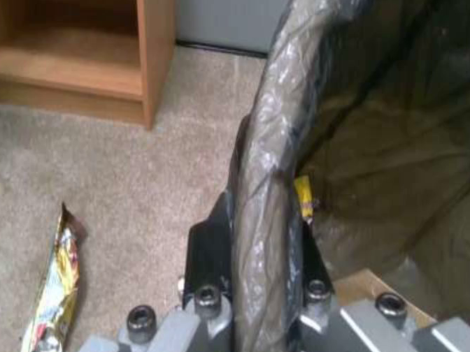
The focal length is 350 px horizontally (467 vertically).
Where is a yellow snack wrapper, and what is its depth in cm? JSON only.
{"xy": [53, 291], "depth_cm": 54.6}
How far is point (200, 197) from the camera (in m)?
0.688
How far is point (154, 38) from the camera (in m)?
0.741
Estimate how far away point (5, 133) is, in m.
0.740
